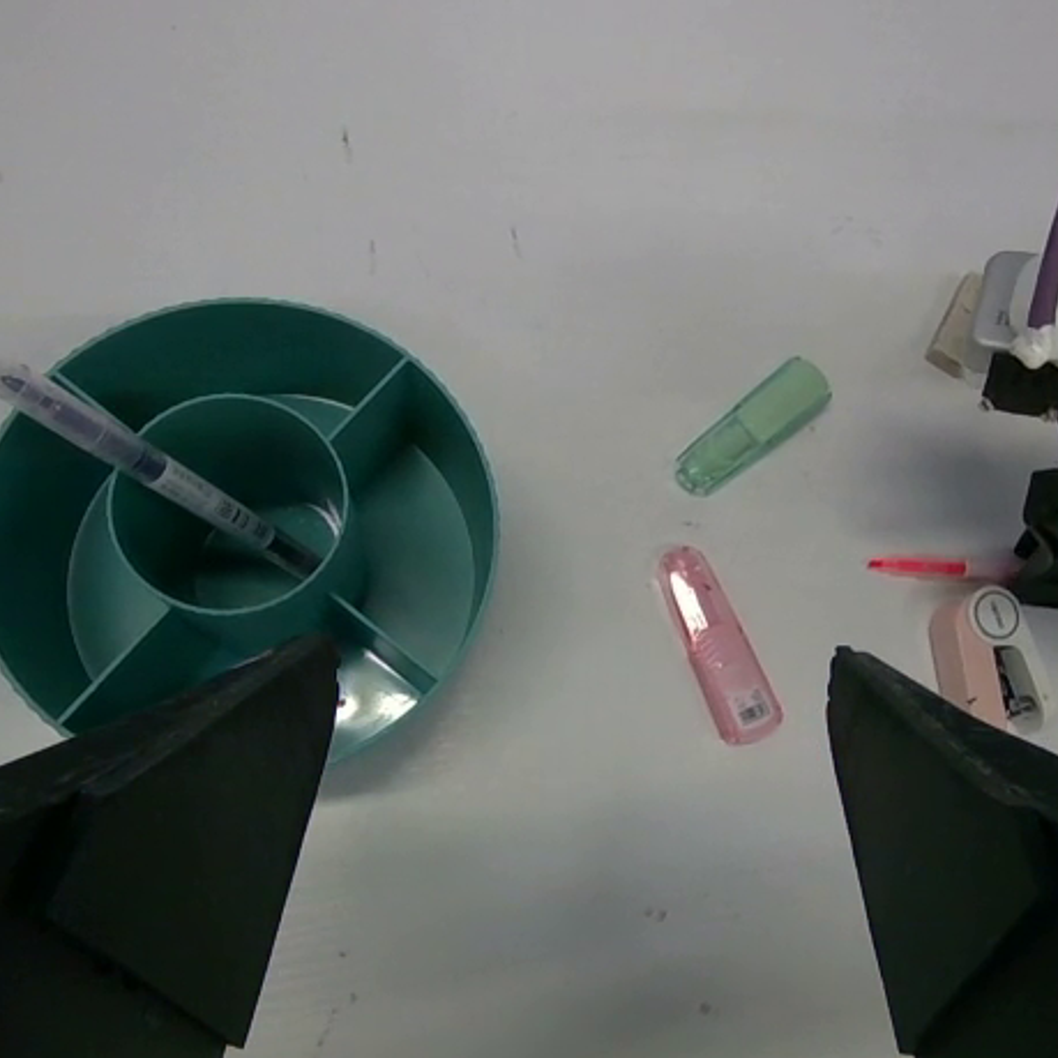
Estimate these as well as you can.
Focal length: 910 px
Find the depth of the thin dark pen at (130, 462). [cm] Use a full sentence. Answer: The thin dark pen at (130, 462) lies at roughly 23.2 centimetres from the camera.
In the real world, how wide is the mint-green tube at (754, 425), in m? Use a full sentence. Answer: The real-world width of the mint-green tube at (754, 425) is close to 0.025 metres.
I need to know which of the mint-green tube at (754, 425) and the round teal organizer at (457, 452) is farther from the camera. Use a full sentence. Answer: Checking the mint-green tube at (754, 425) against the round teal organizer at (457, 452), the farther from the camera turns out to be the mint-green tube.
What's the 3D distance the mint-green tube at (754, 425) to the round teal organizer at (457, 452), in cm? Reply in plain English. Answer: Straight-line distance, the mint-green tube at (754, 425) to the round teal organizer at (457, 452): 14.9 centimetres.
